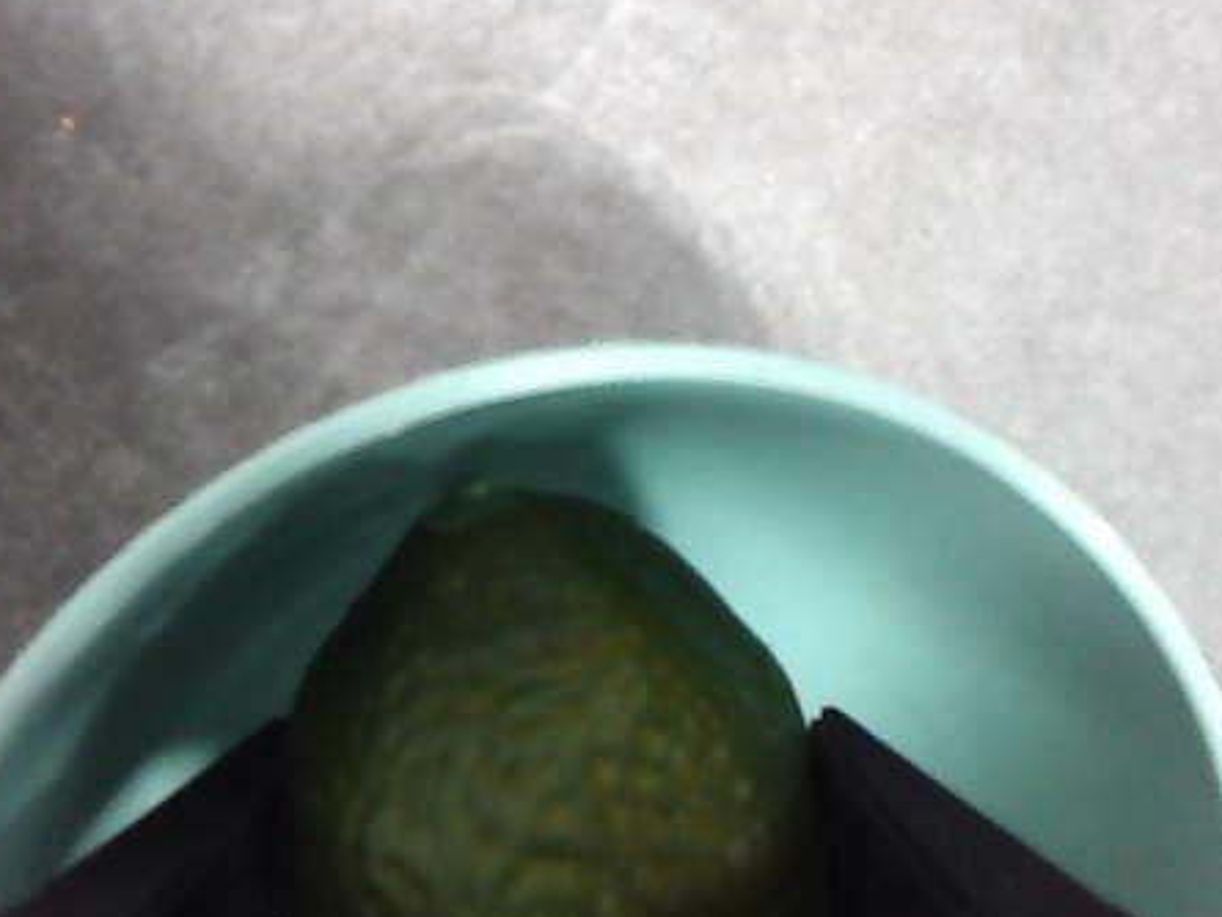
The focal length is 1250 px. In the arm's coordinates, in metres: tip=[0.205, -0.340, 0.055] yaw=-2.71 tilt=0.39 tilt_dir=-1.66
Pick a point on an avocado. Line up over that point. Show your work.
Avocado: at (554, 819)
Spot straight below the gripper: (567, 750)
Offset right in the picture: about -0.008 m
Offset up in the picture: about 0.004 m
Picture right, in the arm's axes = (cos(yaw), sin(yaw)) = (cos(-2.71), sin(-2.71)) = (-0.908, -0.418)
Picture up, in the arm's axes = (-sin(yaw), cos(yaw)) = (0.418, -0.908)
Move = offset right * picture right + offset up * picture up = -0.008 * (-0.908, -0.418) + 0.004 * (0.418, -0.908) = (0.009, 0.000) m
Target = tip + move = (0.205, -0.340) + (0.009, 0.000) = (0.214, -0.340) m
Length of the move = sqrt(0.009^2 + 0.000^2) = 0.009 m
Lined up to begin with (within 0.02 m)? 0.009 < 0.02, so yes
